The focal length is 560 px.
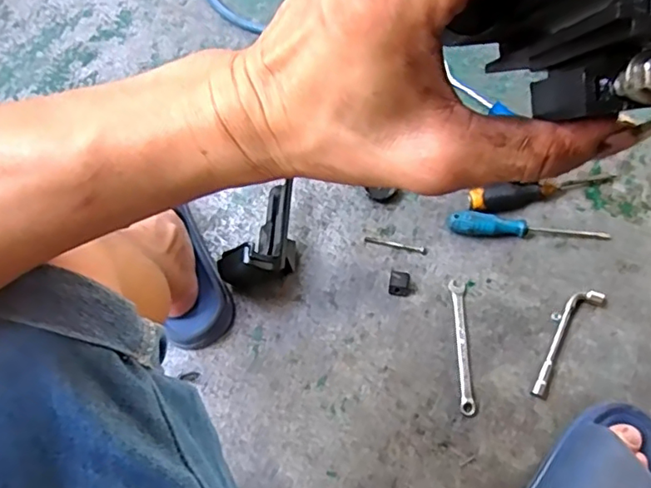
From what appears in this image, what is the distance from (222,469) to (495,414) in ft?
1.236

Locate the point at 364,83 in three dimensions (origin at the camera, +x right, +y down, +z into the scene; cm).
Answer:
(1.1, -4.7, 16.2)

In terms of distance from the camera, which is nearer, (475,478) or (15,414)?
(15,414)

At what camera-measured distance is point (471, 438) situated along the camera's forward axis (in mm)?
621

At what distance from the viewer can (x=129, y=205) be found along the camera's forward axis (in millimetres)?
207

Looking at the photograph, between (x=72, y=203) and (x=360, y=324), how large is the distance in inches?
19.90

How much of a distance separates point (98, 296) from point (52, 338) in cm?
2.7

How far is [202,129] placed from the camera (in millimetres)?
195

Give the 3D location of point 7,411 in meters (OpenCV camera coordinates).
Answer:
(-0.130, 0.068, 0.233)

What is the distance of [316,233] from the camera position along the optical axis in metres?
0.722

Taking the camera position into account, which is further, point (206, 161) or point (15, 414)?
point (15, 414)

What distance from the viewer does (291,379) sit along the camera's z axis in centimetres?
65.8

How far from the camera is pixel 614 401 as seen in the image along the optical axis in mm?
617

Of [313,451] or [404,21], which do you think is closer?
[404,21]

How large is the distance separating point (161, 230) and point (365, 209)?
0.264 m

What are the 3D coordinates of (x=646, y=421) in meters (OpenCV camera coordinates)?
(0.336, 0.186, 0.588)

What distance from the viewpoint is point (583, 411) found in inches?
24.23

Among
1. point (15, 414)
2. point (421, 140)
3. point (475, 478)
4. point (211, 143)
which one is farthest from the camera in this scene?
point (475, 478)

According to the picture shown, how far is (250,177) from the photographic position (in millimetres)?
206

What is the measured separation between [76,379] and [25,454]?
0.116ft

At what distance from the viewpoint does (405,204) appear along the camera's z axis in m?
0.725

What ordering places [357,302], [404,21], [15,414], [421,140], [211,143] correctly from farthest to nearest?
[357,302] → [15,414] → [211,143] → [421,140] → [404,21]

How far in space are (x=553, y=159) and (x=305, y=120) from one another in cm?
7.9
